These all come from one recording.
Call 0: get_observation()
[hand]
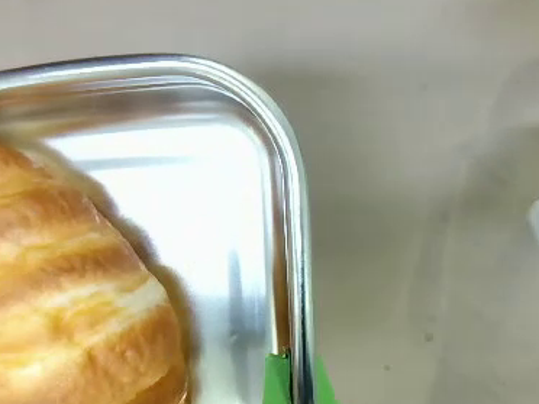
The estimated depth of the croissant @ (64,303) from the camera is 13 centimeters.
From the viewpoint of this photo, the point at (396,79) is 24 centimeters away.
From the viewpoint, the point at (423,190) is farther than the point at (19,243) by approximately 11 centimeters.
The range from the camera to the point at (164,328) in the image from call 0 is 15 centimeters.
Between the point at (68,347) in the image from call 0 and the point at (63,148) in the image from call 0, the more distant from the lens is the point at (63,148) in the image from call 0.
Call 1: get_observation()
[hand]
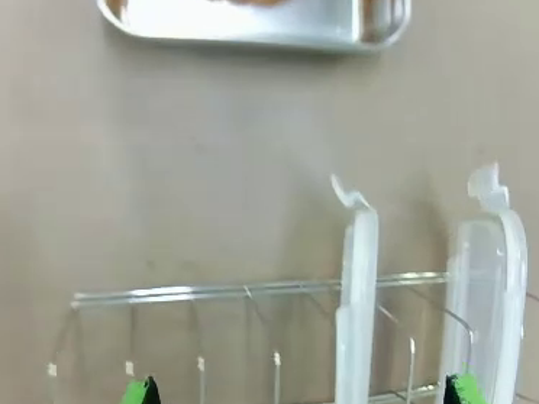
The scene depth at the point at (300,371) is 35 centimeters.
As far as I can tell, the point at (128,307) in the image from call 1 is 33 centimeters from the camera.
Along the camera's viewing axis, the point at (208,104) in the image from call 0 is 15 centimeters out.
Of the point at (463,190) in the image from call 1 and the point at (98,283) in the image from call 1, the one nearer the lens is the point at (98,283) in the image from call 1.
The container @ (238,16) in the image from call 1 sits 34 centimeters from the camera.
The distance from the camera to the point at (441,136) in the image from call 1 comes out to 37 centimeters.
